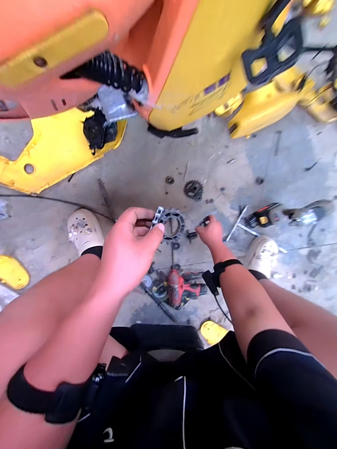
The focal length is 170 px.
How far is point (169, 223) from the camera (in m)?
0.29
